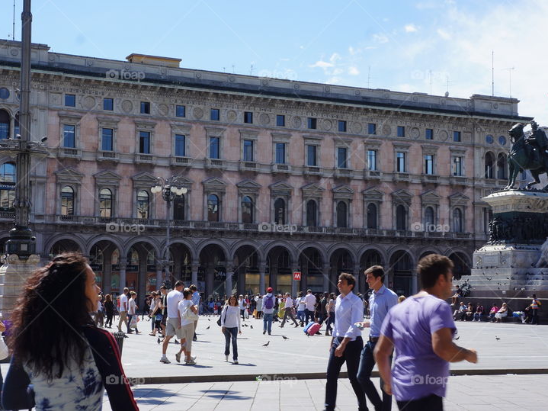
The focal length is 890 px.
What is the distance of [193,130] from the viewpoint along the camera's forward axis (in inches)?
2379

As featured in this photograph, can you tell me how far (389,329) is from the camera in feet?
20.4

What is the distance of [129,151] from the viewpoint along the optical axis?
2305 inches

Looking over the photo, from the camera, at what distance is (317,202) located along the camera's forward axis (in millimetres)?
64482

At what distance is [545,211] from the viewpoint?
3253 centimetres

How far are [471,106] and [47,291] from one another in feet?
222

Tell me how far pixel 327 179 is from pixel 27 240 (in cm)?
4763

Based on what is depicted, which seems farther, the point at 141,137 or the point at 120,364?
the point at 141,137

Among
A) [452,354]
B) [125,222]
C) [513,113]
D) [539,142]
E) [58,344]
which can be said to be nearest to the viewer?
[58,344]

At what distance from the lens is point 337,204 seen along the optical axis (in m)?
65.2

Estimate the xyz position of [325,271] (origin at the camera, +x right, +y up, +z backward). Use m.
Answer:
(3.62, -4.65, -63.17)

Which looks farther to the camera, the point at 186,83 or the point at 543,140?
the point at 186,83

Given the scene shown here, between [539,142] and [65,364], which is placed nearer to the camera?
[65,364]

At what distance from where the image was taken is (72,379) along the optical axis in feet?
14.3

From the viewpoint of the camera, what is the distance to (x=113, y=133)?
58155 mm

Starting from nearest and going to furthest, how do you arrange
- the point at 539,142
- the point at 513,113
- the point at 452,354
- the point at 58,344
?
the point at 58,344
the point at 452,354
the point at 539,142
the point at 513,113

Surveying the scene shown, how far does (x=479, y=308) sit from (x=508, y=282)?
2.94 metres

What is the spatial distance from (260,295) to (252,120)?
14622mm

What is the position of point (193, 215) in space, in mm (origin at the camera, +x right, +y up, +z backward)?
(-5462, -670, -60124)

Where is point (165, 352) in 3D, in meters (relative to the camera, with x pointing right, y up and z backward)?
(-2.28, -3.09, -18.69)

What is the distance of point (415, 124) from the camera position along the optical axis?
6789 cm

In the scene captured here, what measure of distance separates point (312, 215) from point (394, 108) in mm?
10270

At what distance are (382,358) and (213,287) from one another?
181 feet
